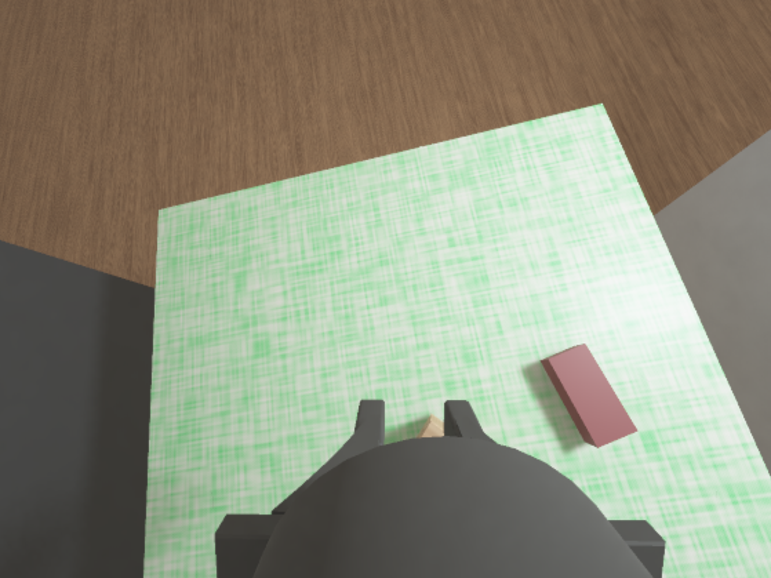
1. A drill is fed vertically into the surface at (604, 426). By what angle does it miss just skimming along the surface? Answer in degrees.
90 degrees.
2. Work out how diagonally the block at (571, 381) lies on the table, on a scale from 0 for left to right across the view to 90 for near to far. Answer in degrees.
68 degrees.
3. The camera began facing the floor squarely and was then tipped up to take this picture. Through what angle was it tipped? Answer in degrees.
17 degrees.
